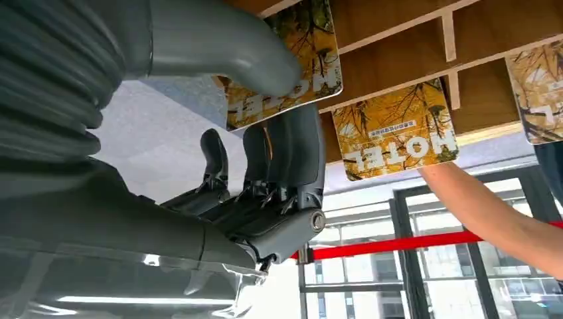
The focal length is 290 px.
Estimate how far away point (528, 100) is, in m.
0.109
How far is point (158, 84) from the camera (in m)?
1.255
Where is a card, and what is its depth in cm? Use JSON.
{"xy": [396, 134], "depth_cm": 13.1}
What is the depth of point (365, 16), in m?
0.105
